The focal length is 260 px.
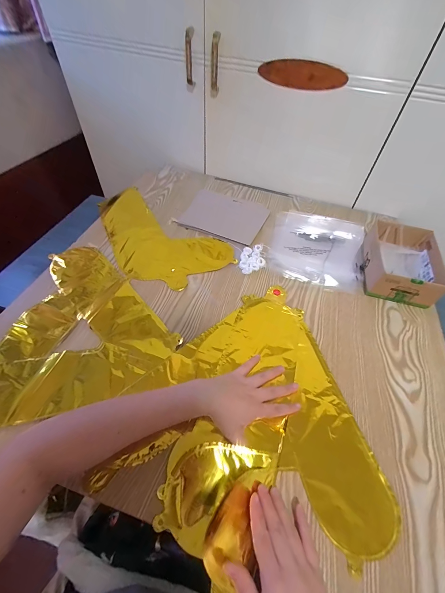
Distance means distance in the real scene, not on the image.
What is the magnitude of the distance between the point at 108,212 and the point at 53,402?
500 mm

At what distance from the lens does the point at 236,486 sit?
0.999ft

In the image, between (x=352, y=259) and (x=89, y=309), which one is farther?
(x=352, y=259)

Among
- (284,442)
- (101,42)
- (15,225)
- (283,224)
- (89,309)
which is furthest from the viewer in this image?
(101,42)

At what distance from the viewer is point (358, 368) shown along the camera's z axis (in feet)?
1.465

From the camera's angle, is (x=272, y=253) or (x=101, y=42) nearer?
(x=272, y=253)

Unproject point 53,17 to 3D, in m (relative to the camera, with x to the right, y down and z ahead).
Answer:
(-0.498, -0.825, 0.761)

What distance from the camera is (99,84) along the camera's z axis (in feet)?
3.153

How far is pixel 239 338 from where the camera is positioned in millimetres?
468

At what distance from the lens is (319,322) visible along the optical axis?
0.503 meters

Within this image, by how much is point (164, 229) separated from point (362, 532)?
0.653 meters

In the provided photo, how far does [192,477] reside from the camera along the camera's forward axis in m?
0.329

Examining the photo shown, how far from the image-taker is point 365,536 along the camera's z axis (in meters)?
0.312

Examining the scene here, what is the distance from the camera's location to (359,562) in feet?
0.973

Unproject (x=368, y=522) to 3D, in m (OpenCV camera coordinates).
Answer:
(0.181, 0.281, 0.320)

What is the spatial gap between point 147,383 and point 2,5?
1367 millimetres

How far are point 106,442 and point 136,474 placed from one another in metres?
0.074

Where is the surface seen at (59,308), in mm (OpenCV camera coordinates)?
(-307, 22, 487)

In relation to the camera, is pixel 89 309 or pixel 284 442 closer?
pixel 284 442

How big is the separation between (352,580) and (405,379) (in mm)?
287

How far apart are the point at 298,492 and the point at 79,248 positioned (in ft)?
2.046

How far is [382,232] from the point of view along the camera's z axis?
0.611 m

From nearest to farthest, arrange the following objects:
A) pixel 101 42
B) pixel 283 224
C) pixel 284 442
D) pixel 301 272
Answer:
pixel 284 442, pixel 301 272, pixel 283 224, pixel 101 42
